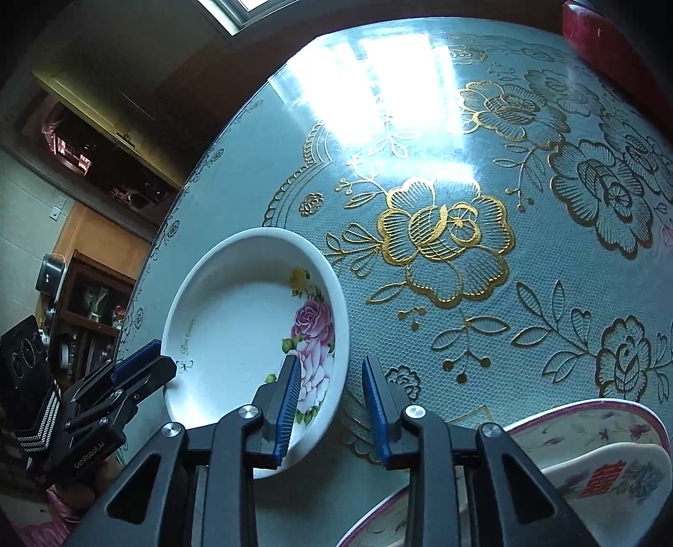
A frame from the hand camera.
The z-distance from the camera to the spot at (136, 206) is 98 in.
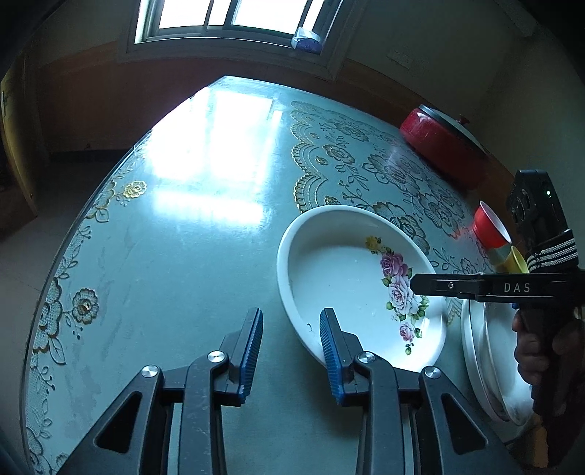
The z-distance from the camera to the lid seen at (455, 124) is 17 in.
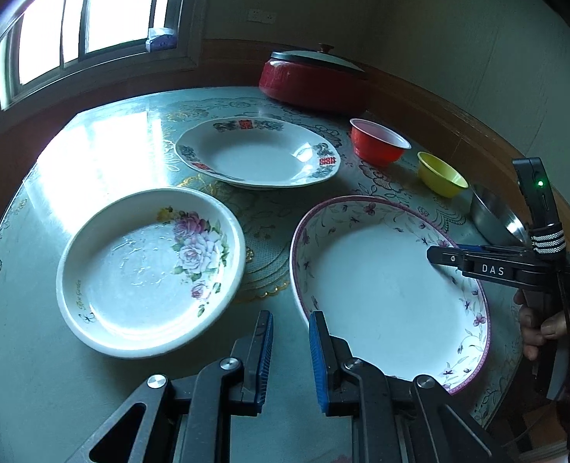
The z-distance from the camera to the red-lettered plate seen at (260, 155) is 13 in.
